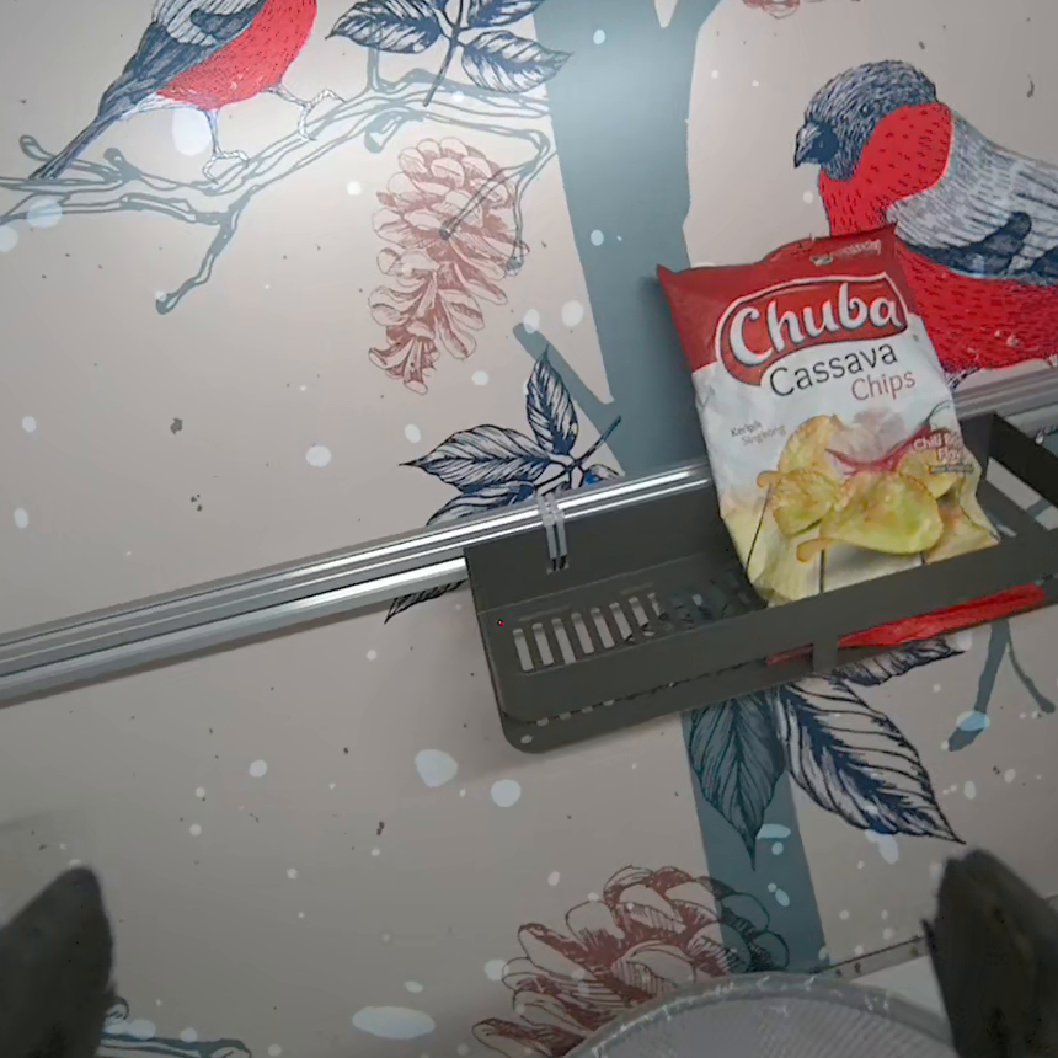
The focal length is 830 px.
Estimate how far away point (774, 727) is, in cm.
69.4
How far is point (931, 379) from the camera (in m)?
0.556
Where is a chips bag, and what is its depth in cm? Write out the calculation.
Pixel: (847, 473)
Endpoints: (787, 246), (873, 576)
Size in pixels = √((873 − 787)² + (576 − 246)²) = 341 px
Actual size ≈ 22.6 cm
Depth = focal length × actual size ÷ size in pixels = 830 × 22.6 ÷ 341 = 55.0 cm
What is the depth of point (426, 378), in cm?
61.3
